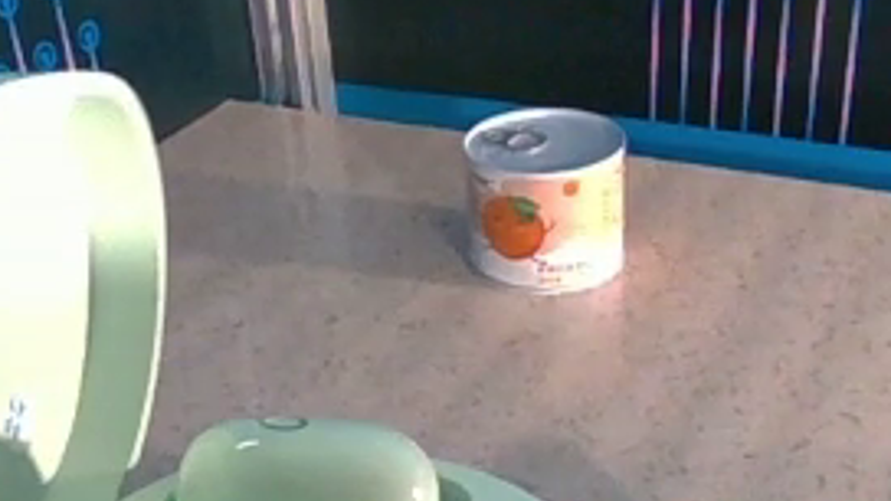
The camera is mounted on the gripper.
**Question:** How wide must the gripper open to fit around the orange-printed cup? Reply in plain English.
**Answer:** Measured across, the orange-printed cup comes to 7.0 centimeters.

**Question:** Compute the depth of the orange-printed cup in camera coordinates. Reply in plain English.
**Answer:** Seen from the camera, the orange-printed cup lies at a depth of 58.9 centimeters.

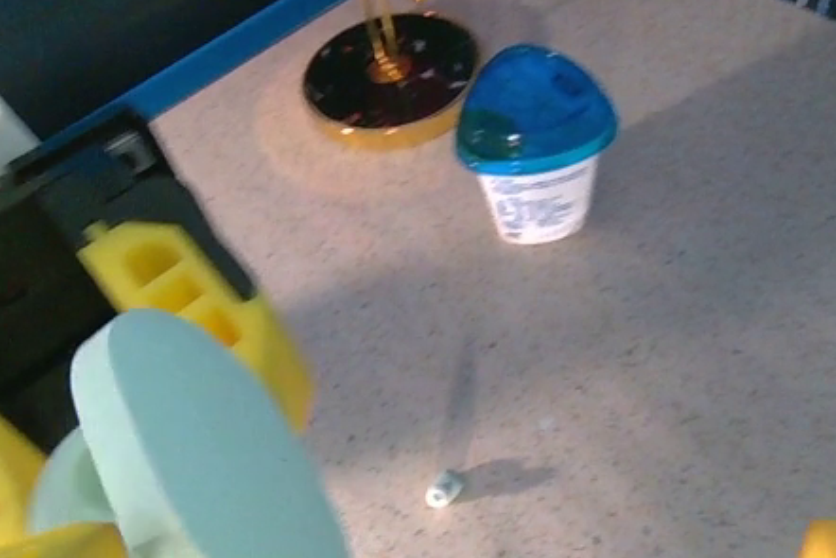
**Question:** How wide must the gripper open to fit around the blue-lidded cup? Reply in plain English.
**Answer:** Measured across, the blue-lidded cup comes to 9.0 centimeters.

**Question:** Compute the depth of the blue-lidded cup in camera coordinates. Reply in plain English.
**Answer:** Seen from the camera, the blue-lidded cup lies at a depth of 44.2 centimeters.

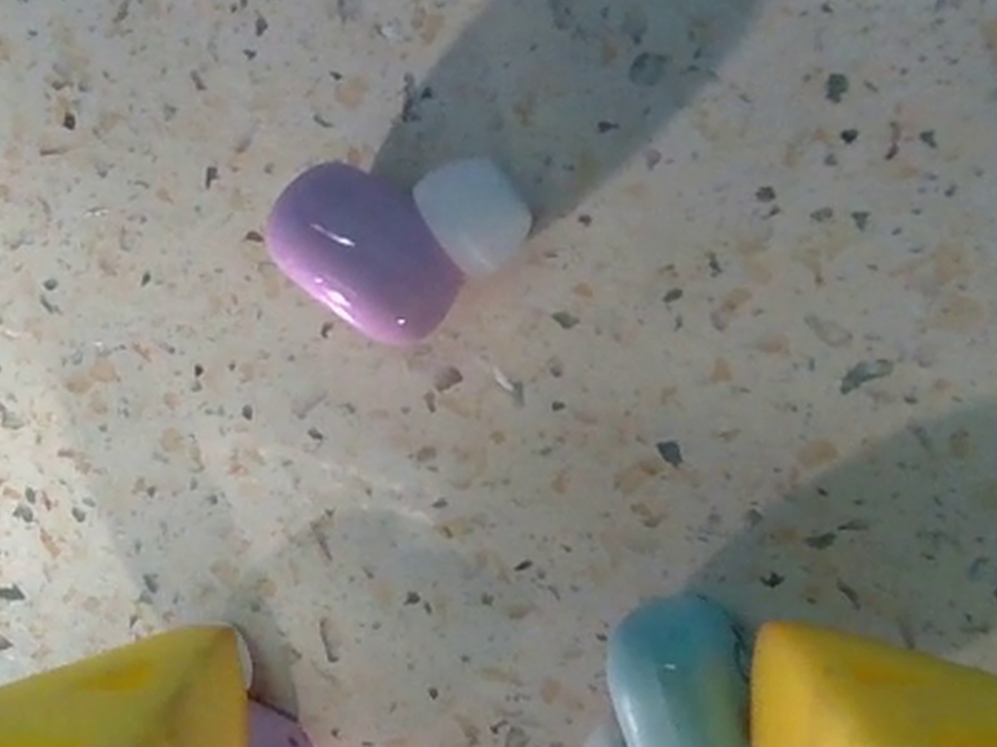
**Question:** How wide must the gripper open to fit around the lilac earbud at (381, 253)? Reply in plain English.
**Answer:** Measured across, the lilac earbud at (381, 253) comes to 2.1 centimeters.

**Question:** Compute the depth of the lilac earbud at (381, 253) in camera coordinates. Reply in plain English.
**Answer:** Seen from the camera, the lilac earbud at (381, 253) lies at a depth of 9.6 centimeters.

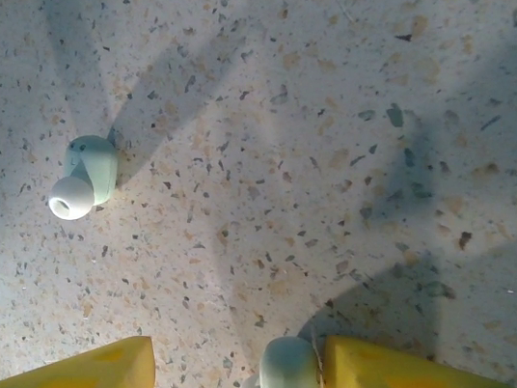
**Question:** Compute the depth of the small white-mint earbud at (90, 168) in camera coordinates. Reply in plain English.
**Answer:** Seen from the camera, the small white-mint earbud at (90, 168) lies at a depth of 11.0 centimeters.

